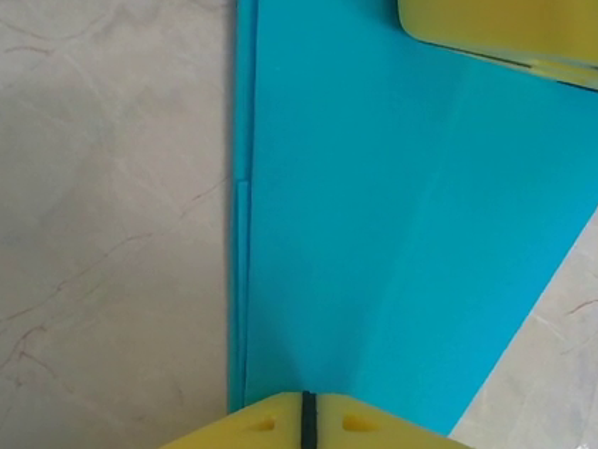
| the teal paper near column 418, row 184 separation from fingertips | 4.6 centimeters |
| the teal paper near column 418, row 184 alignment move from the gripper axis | 2.0 centimeters right / 3.3 centimeters up |
